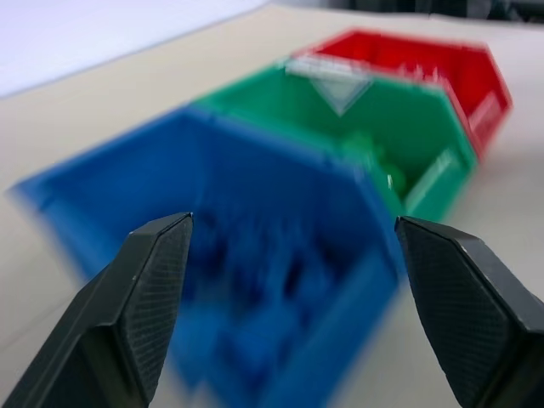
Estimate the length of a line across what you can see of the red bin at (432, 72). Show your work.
Physical size: about 17.4 cm
Edge pixels: (357, 29), (506, 115)
Size in the image = sqrt((506 - 357)^2 + (115 - 29)^2) = 172 px
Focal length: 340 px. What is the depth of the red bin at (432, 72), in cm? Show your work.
Depth = focal length * physical size / size in the image = 340 * 17.4 / 172 = 34.4 cm
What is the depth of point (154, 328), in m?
0.069
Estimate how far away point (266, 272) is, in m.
0.189
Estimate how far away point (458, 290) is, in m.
0.069
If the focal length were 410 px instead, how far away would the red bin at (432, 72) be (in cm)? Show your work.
Depth = focal length * physical size / size in the image = 410 * 17.4 / 172 = 41.5 cm
